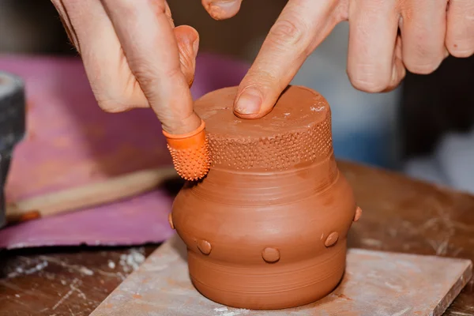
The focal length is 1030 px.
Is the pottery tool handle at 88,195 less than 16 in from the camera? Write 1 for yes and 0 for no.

0

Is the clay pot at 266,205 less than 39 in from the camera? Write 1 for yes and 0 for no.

1

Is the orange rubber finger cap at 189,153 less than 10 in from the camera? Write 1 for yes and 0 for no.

0

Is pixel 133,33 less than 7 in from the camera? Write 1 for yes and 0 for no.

0

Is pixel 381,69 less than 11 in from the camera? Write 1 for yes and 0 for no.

0

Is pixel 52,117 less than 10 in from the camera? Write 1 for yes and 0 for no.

0

